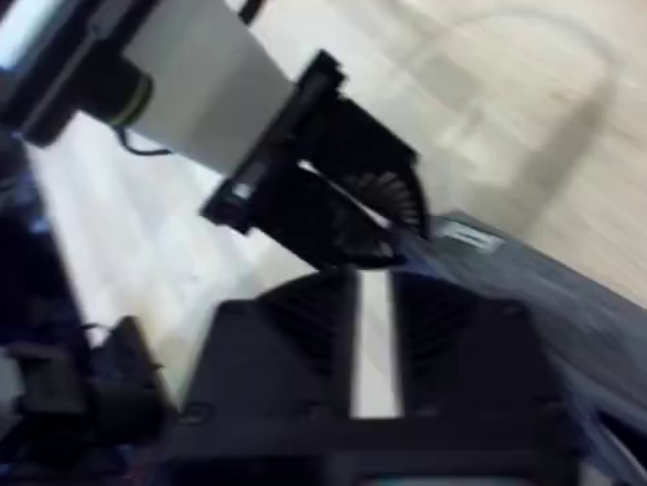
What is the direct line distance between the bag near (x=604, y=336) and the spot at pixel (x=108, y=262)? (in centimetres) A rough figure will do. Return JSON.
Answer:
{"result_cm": 55}
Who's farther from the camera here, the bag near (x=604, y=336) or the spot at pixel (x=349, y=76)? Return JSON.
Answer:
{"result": "spot at pixel (x=349, y=76)"}
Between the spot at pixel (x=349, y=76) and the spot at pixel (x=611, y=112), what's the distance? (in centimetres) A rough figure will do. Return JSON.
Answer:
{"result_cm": 23}
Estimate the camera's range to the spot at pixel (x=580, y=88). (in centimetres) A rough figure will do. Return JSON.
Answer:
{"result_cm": 33}
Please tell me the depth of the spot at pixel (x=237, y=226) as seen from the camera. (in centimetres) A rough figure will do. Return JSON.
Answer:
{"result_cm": 25}
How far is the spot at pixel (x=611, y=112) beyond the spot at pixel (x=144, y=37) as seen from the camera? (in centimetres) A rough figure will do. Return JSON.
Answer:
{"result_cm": 14}
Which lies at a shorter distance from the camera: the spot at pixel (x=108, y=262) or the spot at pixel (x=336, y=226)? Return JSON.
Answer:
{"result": "spot at pixel (x=336, y=226)"}
